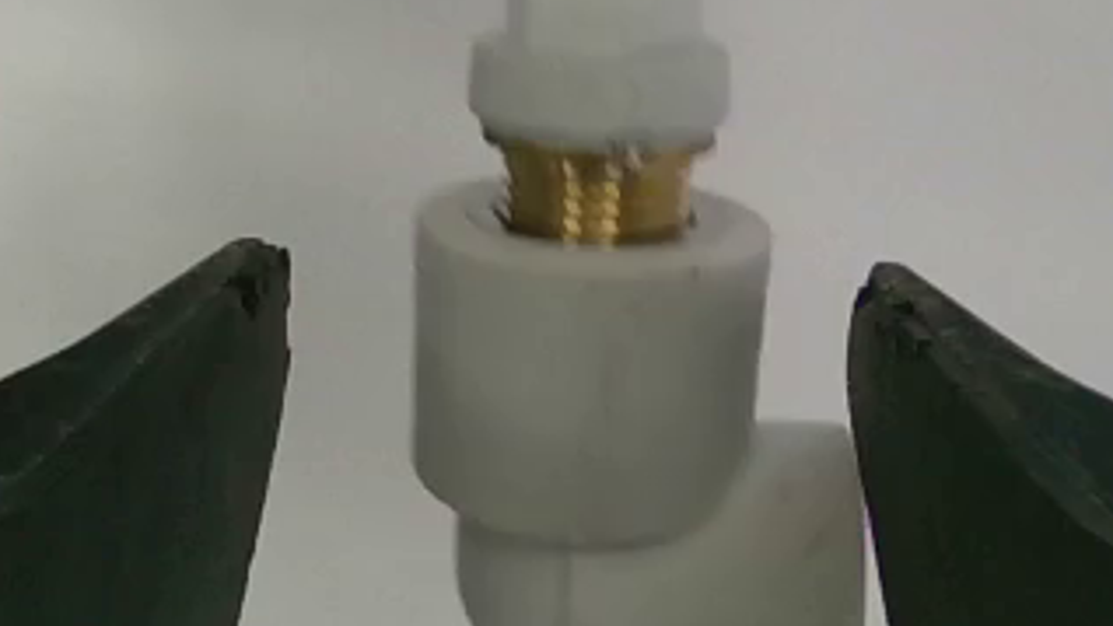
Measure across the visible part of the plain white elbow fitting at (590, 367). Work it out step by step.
Real size: about 3.5 cm
Endpoints: (418, 359), (754, 376)
Size in the image = sqrt((754 - 418)^2 + (376 - 359)^2) = 336 px
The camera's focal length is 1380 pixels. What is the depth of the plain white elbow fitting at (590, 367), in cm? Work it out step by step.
Depth = focal length * real size / size in the image = 1380 * 3.5 / 336 = 14.4 cm
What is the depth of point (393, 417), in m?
0.41
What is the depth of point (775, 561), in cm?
13.9
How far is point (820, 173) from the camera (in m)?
0.47
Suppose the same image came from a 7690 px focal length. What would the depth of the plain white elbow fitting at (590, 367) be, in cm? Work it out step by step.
Depth = focal length * real size / size in the image = 7690 * 3.5 / 336 = 80.1 cm
